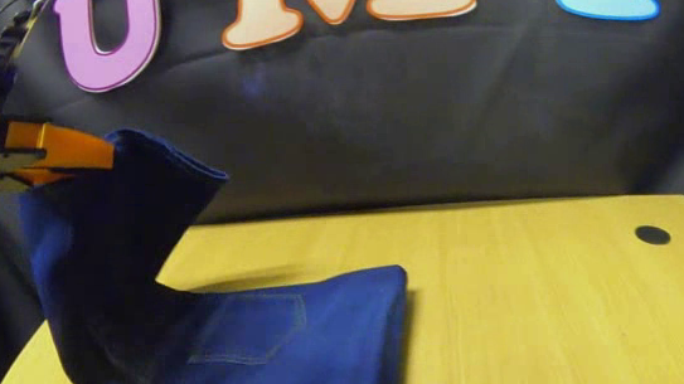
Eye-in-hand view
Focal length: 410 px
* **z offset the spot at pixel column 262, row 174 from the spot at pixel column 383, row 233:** 9.1 cm.
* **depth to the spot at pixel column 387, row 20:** 48.8 cm.
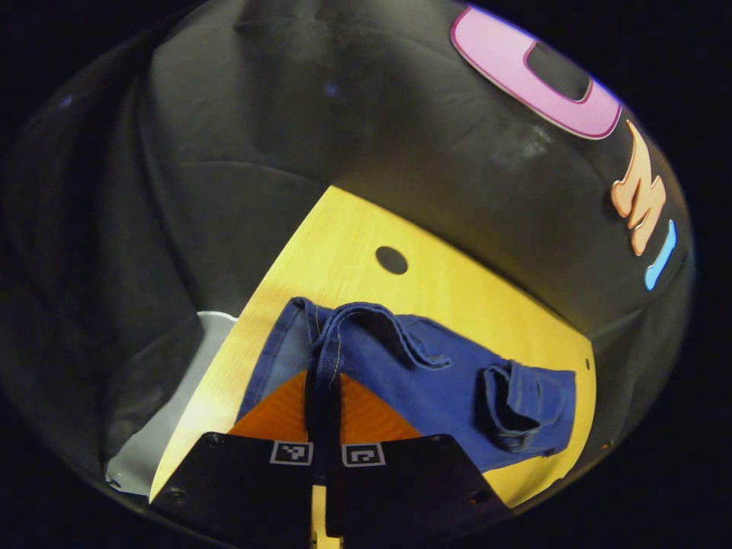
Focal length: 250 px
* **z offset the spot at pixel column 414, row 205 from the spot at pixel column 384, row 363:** 18.9 cm.
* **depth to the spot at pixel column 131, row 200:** 27.1 cm.
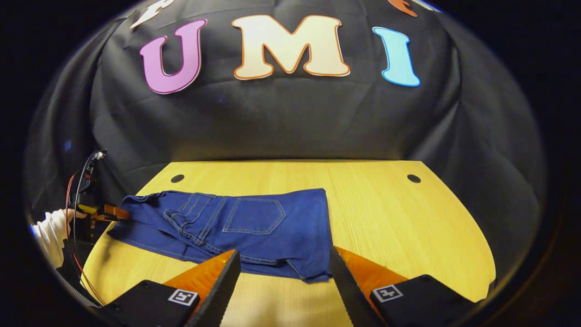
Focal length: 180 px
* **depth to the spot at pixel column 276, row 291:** 19.6 cm.
